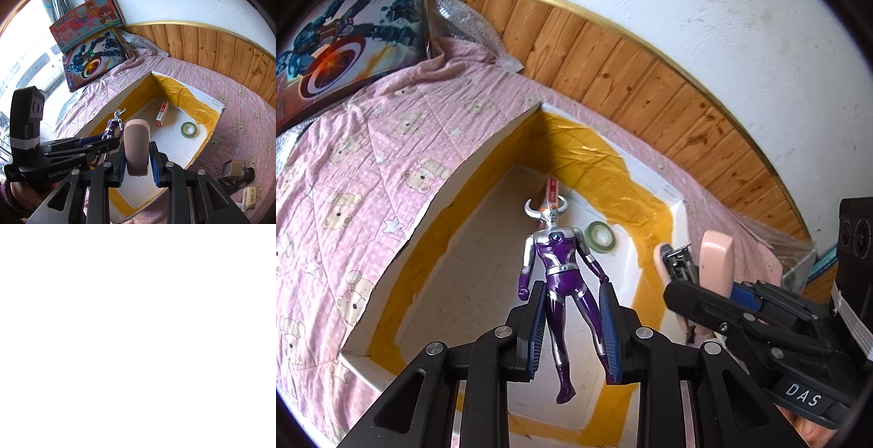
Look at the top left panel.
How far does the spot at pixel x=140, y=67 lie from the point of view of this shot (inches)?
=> 20.7
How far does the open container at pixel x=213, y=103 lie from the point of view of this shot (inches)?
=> 7.3
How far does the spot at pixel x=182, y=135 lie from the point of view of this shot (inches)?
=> 11.0
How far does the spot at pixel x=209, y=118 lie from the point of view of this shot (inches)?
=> 8.9
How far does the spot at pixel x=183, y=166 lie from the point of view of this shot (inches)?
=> 9.1
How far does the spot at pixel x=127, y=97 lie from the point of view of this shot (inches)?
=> 11.3
